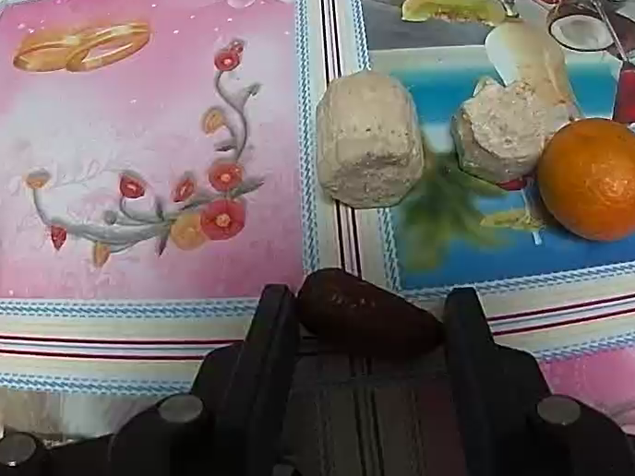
If a plate must go to the left of both the dark brown date and the orange located at (599, 178) in the image, which one must it go beside, the orange located at (599, 178) or the dark brown date?
the dark brown date
If you cut the picture in two and binned the half with the orange located at (599, 178), which half, right or left, did you bin?
right
A caption banner slides in from one edge of the photo. From which edge, bottom or top, must it come to cover the orange located at (599, 178) before the dark brown date?
top
